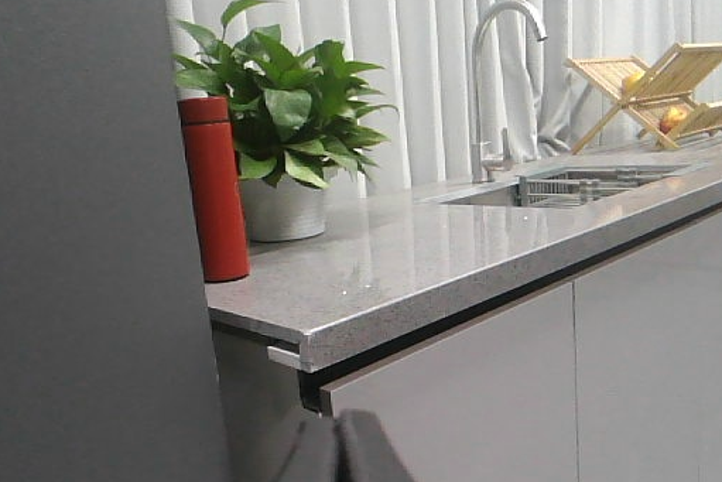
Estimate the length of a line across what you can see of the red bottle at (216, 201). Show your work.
Physical span ≈ 23.8 cm
Opposite edges: (201, 98), (229, 280)
Span in pixels = √((229 − 201)² + (280 − 98)²) = 184 px
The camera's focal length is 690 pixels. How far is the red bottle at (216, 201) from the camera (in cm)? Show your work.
Depth = focal length × physical span / span in pixels = 690 × 23.8 / 184 = 89.2 cm
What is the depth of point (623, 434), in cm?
118.8
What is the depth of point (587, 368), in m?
1.067
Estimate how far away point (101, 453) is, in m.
0.541
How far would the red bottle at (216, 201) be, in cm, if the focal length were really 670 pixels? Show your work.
Depth = focal length × physical span / span in pixels = 670 × 23.8 / 184 = 86.7 cm
